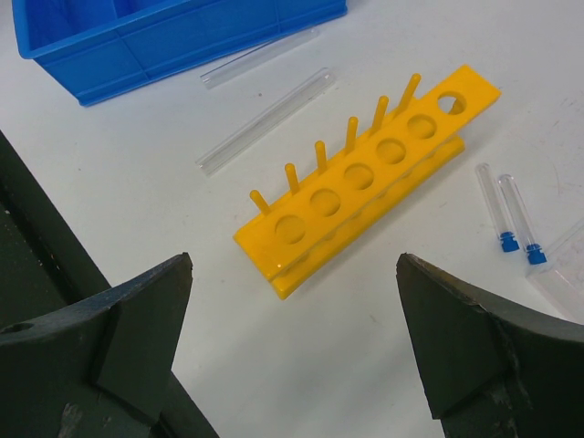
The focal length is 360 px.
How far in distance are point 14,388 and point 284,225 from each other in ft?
0.674

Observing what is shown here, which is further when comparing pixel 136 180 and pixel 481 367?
pixel 136 180

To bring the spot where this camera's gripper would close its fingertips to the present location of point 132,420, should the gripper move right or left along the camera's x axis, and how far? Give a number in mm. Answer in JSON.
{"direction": "left", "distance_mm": 44}

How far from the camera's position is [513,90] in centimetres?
37.4

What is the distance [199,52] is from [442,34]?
0.279 meters

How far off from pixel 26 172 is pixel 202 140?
8.31 inches

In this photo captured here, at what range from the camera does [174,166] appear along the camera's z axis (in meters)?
0.383

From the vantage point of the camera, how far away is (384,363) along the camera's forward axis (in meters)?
0.303

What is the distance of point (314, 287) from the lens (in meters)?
0.328

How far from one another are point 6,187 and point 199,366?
0.308 metres

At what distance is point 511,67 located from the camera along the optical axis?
1.257 feet

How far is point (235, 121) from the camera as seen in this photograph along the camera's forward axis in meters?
0.393

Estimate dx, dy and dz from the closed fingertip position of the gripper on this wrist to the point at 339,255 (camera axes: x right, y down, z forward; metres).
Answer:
(0.042, 0.016, 0.186)

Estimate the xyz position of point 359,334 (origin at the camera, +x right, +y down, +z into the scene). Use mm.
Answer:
(55, 99, 313)

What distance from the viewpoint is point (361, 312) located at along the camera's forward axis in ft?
1.043

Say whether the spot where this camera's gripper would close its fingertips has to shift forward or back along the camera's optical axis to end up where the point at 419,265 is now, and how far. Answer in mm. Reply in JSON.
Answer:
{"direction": "back", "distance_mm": 24}

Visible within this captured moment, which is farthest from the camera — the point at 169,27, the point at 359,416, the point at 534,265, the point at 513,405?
the point at 169,27

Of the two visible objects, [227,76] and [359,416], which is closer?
[359,416]

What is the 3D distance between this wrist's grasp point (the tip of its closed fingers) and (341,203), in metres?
0.118

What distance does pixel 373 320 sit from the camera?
31.5cm

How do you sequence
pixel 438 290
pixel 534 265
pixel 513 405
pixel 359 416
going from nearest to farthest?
1. pixel 513 405
2. pixel 438 290
3. pixel 359 416
4. pixel 534 265

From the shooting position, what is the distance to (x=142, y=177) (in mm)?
383

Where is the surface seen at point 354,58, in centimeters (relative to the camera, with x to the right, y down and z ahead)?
(6.7, -18.6, 40.5)

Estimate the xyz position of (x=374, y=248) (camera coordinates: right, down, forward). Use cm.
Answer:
(7.3, 2.6, 33.5)

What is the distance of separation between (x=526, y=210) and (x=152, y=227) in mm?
366

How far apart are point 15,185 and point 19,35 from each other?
0.524 ft

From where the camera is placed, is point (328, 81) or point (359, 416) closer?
point (359, 416)
